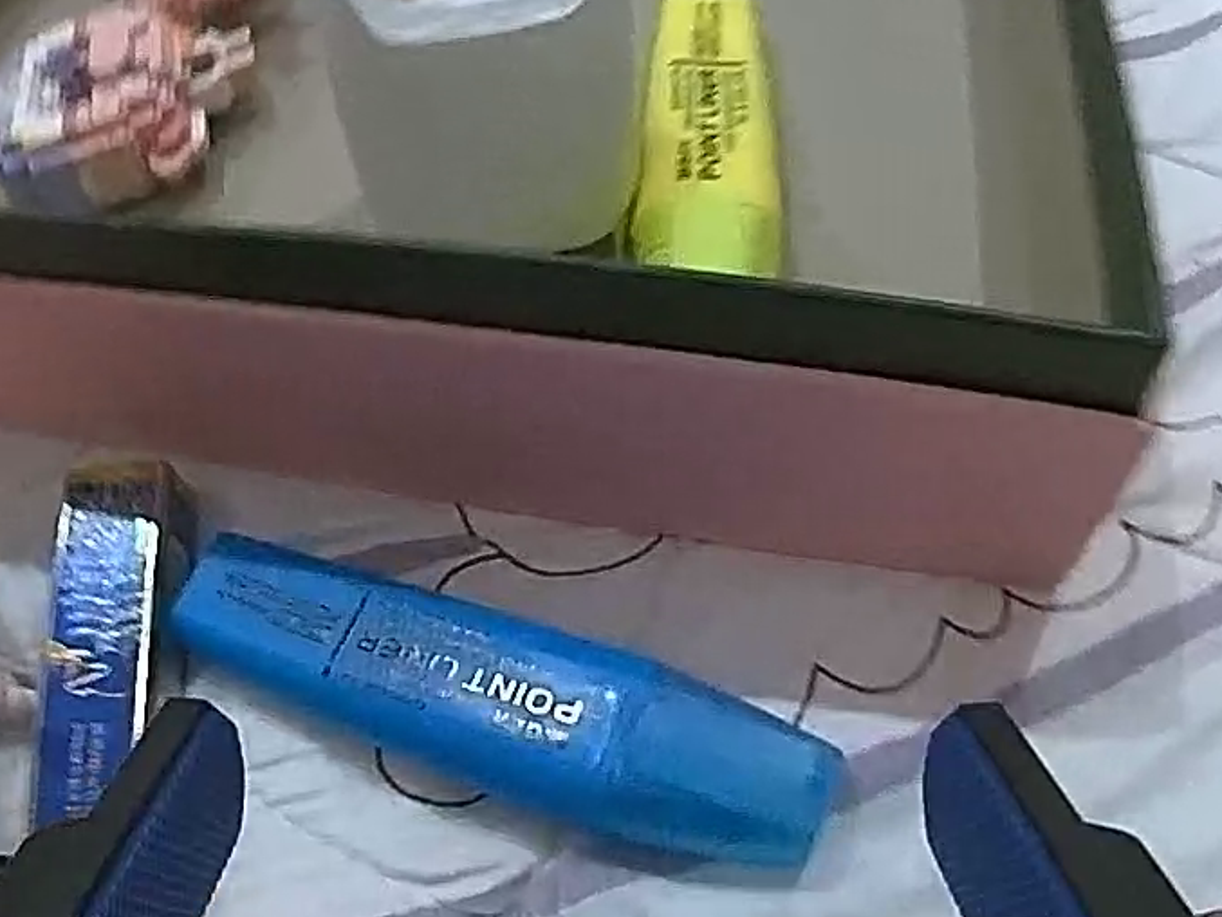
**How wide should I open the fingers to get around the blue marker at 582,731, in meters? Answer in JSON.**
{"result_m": 0.025}

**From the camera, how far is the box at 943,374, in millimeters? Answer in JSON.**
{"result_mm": 135}

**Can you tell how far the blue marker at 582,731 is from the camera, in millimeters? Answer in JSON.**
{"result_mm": 148}

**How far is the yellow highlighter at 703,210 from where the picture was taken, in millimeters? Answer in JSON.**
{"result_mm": 191}

